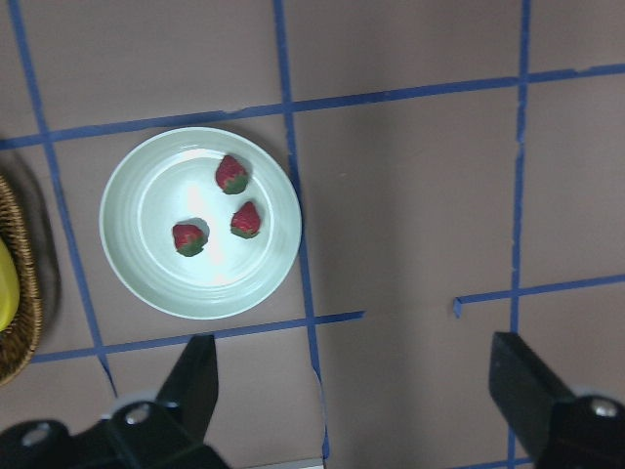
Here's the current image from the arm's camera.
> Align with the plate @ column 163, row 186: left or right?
left
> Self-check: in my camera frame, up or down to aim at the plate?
up
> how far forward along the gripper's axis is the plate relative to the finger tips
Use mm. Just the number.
308
